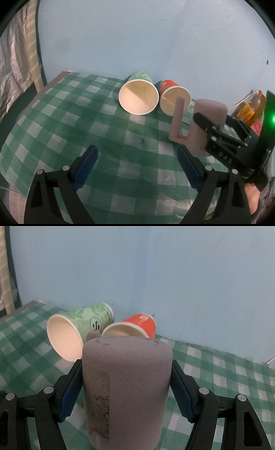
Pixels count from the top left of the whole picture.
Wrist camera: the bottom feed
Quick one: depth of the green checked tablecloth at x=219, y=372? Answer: Around 26.3 centimetres.
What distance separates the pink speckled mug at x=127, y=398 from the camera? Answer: Around 7.4 centimetres.
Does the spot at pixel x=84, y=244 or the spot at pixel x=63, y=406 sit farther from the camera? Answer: The spot at pixel x=84, y=244.
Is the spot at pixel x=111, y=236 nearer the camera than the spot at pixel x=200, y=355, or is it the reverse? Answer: The spot at pixel x=111, y=236.
